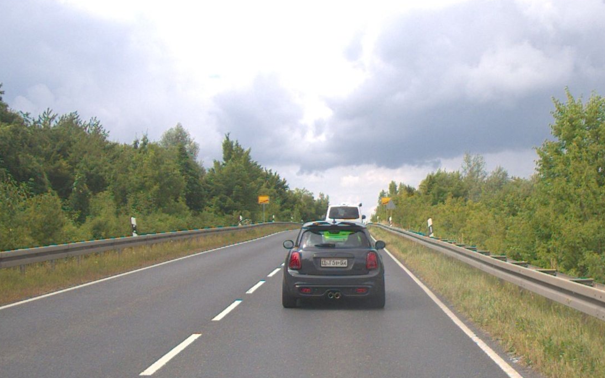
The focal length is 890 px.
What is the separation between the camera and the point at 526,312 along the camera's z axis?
12.1 m

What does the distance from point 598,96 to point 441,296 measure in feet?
25.7

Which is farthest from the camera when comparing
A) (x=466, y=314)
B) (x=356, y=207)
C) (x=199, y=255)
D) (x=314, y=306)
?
(x=356, y=207)

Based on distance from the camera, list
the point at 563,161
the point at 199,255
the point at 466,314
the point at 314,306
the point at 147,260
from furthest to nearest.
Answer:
the point at 199,255, the point at 147,260, the point at 563,161, the point at 314,306, the point at 466,314

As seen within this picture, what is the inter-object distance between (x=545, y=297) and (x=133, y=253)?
55.8ft

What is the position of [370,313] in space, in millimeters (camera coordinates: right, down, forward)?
(1083, 1896, 14128)

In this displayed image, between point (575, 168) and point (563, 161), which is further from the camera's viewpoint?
point (563, 161)

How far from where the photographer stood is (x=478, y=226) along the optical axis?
34.4 metres

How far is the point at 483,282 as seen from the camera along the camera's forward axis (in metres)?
17.0

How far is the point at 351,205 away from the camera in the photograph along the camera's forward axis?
146ft

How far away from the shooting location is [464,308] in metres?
14.3

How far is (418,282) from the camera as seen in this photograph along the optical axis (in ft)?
67.1

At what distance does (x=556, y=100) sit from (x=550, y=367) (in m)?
14.5

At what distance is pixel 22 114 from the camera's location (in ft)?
206

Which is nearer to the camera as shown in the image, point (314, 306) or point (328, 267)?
point (328, 267)

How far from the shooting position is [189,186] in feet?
194

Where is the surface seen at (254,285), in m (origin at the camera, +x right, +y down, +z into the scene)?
(-1.03, 2.00, 19.40)

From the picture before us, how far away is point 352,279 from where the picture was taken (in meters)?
14.3

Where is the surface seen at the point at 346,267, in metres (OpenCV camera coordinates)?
(0.70, 1.20, 14.21)

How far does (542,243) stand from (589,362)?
11.3 m

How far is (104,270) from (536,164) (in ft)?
35.9

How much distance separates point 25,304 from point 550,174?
41.3ft

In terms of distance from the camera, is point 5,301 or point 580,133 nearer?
point 5,301
